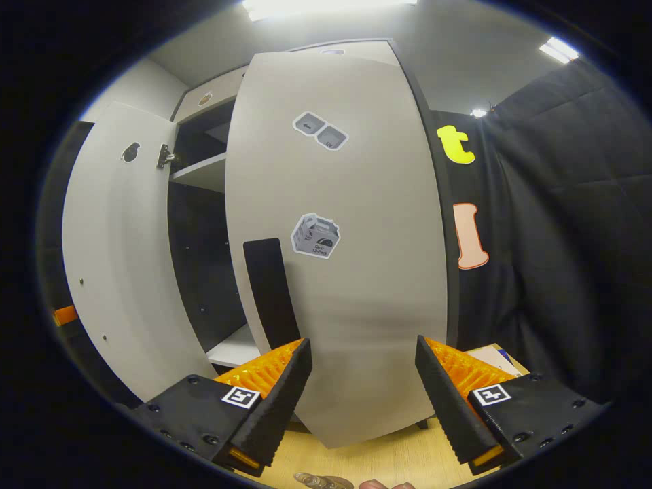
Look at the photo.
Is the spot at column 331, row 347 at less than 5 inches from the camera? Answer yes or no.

no

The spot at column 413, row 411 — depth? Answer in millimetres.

257 millimetres, roughly.

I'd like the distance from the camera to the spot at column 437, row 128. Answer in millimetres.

Its depth is about 865 millimetres.

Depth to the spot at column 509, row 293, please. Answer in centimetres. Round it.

It's 72 centimetres away.

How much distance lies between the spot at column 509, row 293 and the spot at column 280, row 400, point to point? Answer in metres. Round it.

My estimate is 1.10 metres.

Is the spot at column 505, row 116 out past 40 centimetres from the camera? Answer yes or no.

yes

